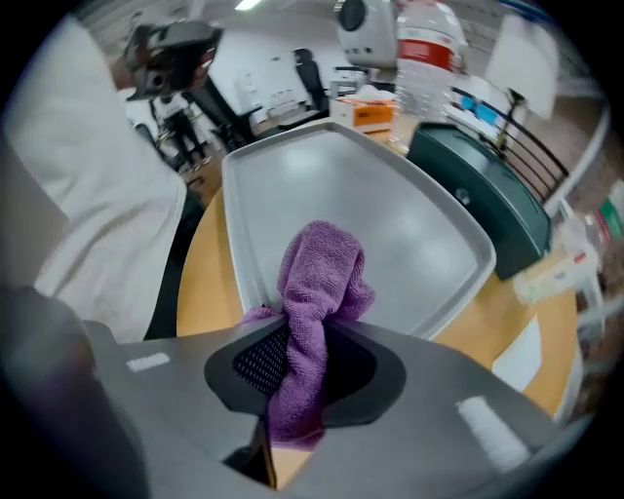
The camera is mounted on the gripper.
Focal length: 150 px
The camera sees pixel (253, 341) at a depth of 0.063 meters.
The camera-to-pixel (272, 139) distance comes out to 0.261 meters.
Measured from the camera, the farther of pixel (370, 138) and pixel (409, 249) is pixel (370, 138).
